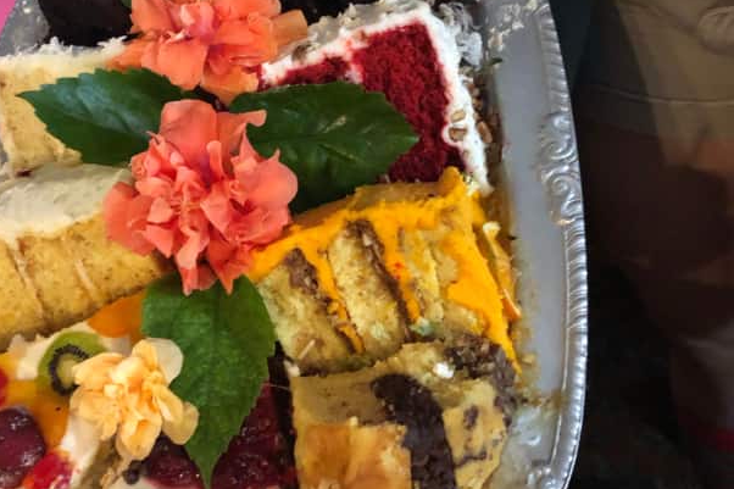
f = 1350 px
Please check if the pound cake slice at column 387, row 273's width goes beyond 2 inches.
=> Yes
